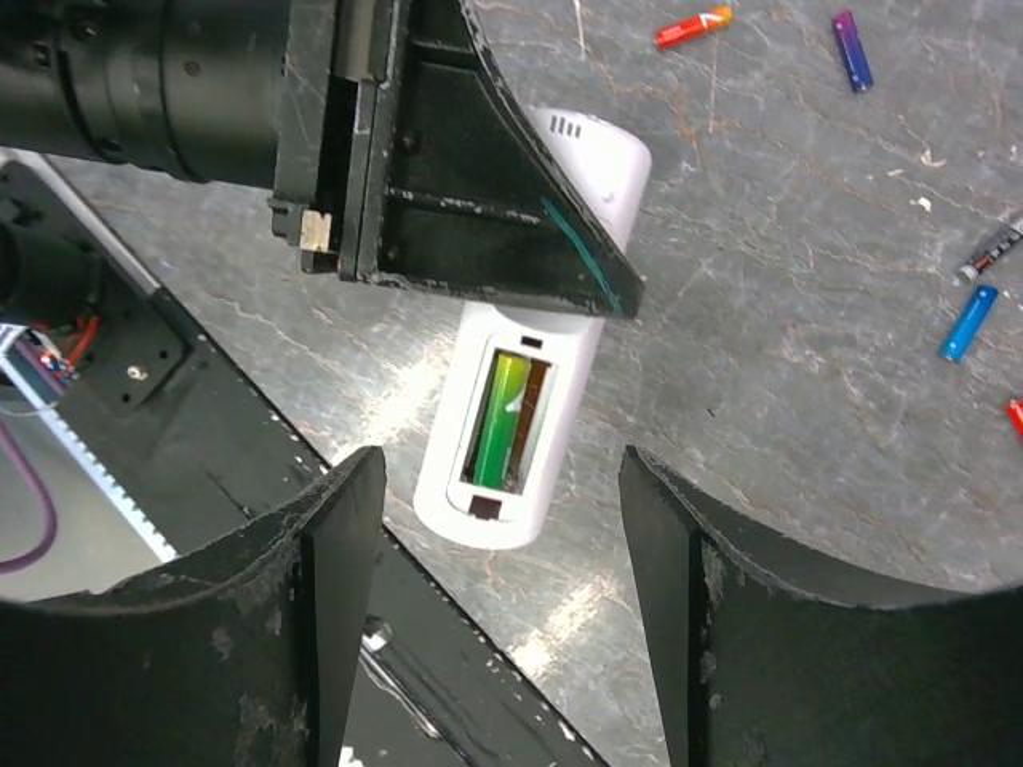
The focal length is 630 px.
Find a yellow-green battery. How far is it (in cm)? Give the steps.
Location: (499, 427)
Endpoints: (486, 486), (514, 354)
Size in the image = sqrt((514 - 486)**2 + (486 - 354)**2) = 135 px
Physical size ~ 4.4 cm
Depth = focal length * physical size / size in the image = 630 * 4.4 / 135 = 20.5 cm
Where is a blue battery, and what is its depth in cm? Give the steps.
Location: (982, 299)
Endpoints: (948, 358), (990, 286)
Size in the image = sqrt((990 - 948)**2 + (358 - 286)**2) = 83 px
Physical size ~ 4.3 cm
Depth = focal length * physical size / size in the image = 630 * 4.3 / 83 = 32.6 cm
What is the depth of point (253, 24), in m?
0.154
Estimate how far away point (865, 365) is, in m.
0.343
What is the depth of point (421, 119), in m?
0.166
